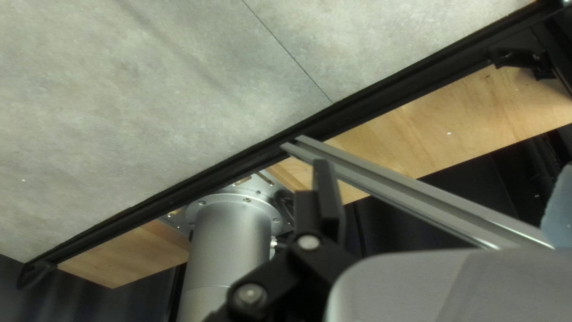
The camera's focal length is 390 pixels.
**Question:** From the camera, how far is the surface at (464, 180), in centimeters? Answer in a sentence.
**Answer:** From where the picture was taken, the surface at (464, 180) is about 55.1 centimeters away.

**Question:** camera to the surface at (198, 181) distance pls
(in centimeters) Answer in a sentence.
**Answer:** The range from the camera to the surface at (198, 181) is 43.8 centimeters.

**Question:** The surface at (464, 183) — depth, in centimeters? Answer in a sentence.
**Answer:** The estimated depth of the surface at (464, 183) from the camera is 54.9 centimeters.

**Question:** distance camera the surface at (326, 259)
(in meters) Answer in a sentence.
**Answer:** Seen from the camera, the surface at (326, 259) lies at a depth of 0.101 meters.

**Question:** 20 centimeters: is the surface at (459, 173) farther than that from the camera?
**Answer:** yes

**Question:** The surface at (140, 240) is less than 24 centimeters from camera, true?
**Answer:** no

